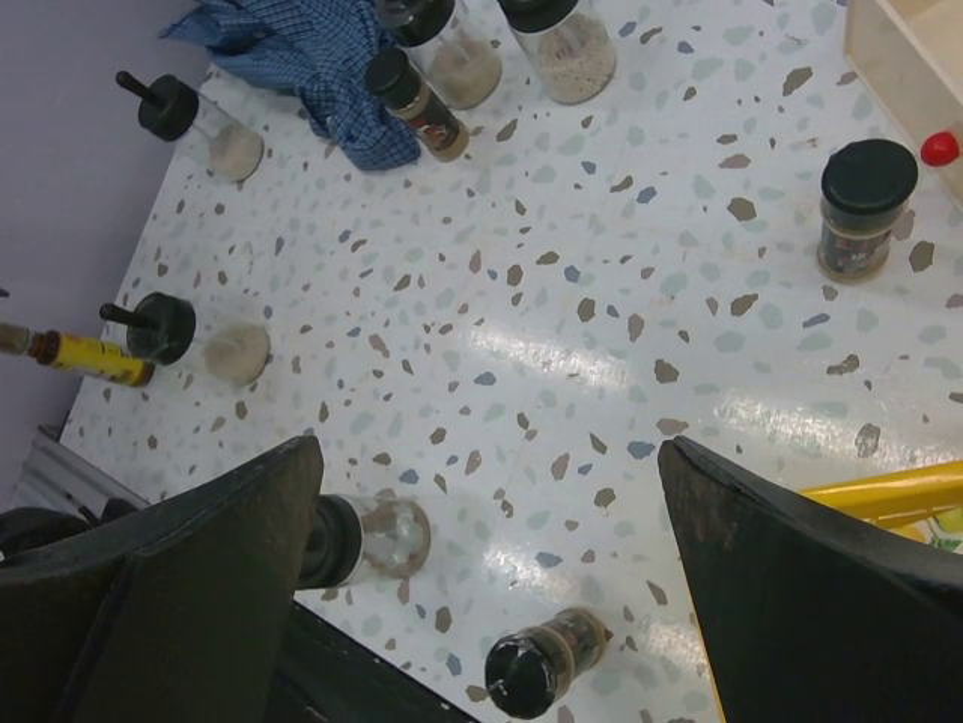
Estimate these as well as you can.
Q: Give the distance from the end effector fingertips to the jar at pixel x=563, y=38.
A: It's 38.8 cm.
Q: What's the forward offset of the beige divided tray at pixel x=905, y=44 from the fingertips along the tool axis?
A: Approximately 26.9 cm.
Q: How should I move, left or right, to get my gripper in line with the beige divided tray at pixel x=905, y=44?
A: The beige divided tray at pixel x=905, y=44? right.
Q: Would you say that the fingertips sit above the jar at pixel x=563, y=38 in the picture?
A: No.
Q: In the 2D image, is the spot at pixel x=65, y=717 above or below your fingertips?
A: In the 2D image, the spot at pixel x=65, y=717 is below the fingertips.
